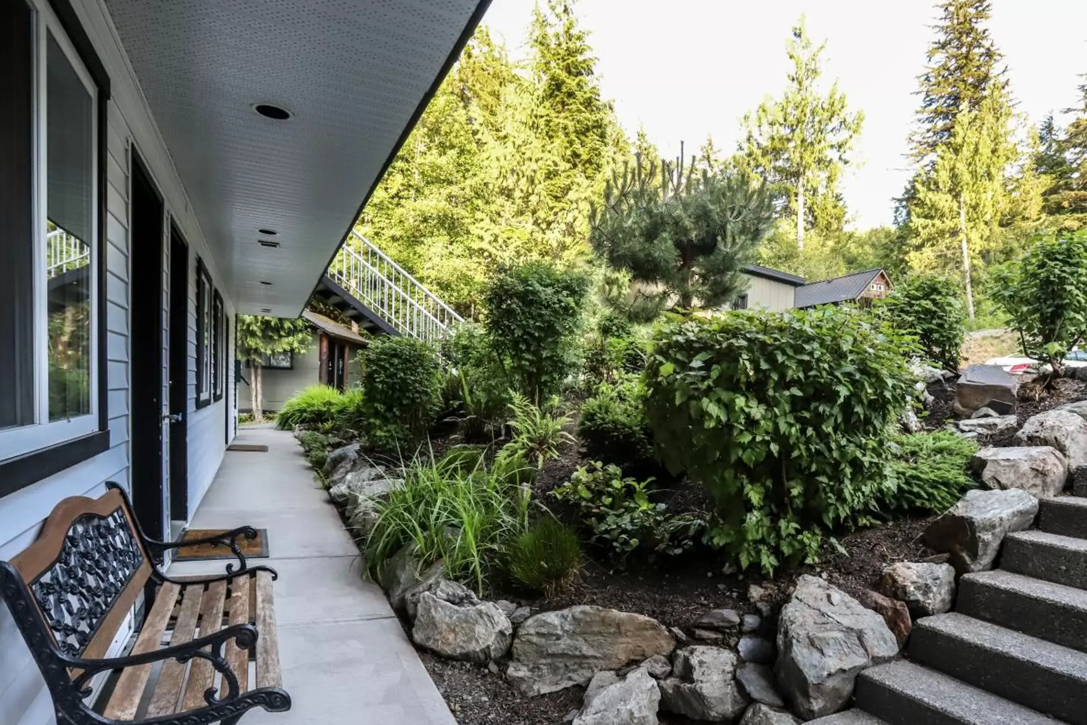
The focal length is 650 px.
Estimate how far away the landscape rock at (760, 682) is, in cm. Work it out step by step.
Opposite edges: (739, 665), (783, 706)
True span ~ 24.6 cm
Apparent span = sqrt((783 - 739)**2 + (706 - 665)**2) = 60 px
Depth = focal length * true span / apparent span = 650 * 24.6 / 60 = 266.5 cm
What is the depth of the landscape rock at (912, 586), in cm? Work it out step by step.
Opposite edges: (879, 589), (955, 589)
True span ~ 32.4 cm
Apparent span = 955 - 879 = 76 px
Depth = focal length * true span / apparent span = 650 * 32.4 / 76 = 277.1 cm
